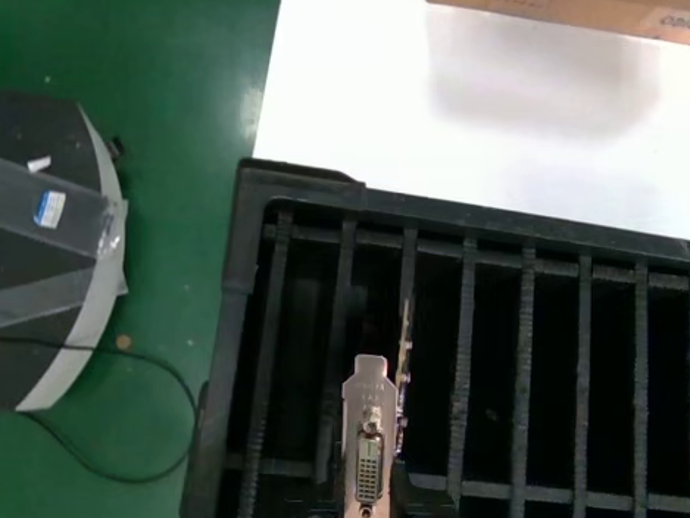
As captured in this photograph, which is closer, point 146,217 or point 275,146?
point 275,146

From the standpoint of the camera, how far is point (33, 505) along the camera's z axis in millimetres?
990

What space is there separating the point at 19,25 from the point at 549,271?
1212 mm

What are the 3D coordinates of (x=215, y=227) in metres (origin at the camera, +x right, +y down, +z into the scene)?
(-0.253, -0.062, 1.127)

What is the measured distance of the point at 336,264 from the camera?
0.375m

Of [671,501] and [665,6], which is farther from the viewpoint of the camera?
[665,6]

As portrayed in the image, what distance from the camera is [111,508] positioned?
39.61 inches

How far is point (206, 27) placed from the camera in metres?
1.212

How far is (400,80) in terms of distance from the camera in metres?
0.533

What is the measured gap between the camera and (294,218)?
351 millimetres

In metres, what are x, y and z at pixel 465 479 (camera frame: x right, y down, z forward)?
(0.072, 0.131, 0.341)

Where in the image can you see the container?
(525, 353)

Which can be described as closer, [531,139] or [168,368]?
[531,139]

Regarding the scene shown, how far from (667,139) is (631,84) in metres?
0.063

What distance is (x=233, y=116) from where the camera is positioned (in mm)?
1179

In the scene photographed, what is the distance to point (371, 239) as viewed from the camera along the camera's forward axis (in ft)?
1.178

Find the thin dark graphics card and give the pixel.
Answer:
[406,353]

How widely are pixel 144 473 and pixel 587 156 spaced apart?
0.901 m

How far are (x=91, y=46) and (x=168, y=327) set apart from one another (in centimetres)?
59.9
